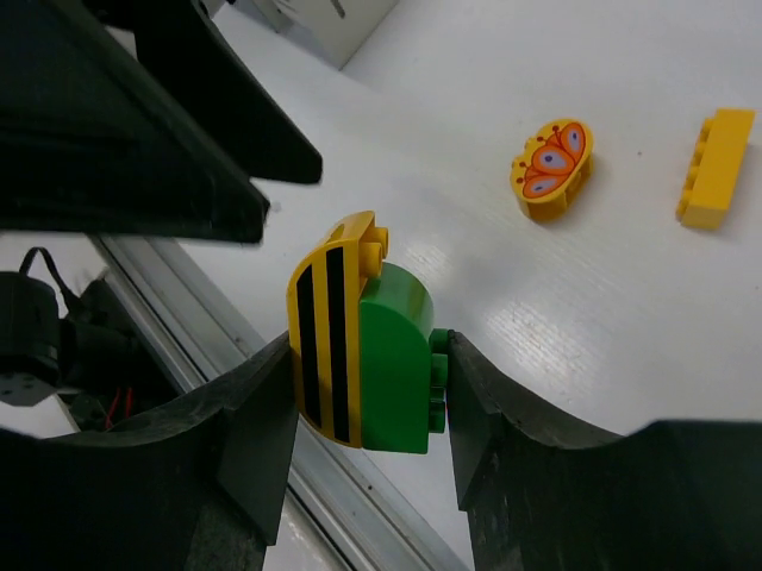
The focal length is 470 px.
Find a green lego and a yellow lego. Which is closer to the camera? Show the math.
Green lego: at (403, 369), depth: about 12.4 cm
Yellow lego: at (720, 145), depth: about 26.4 cm
Comparison: 12.4 < 26.4
Closer to the camera: green lego
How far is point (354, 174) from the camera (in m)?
0.402
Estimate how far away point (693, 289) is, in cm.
27.7
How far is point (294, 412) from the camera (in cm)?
13.2
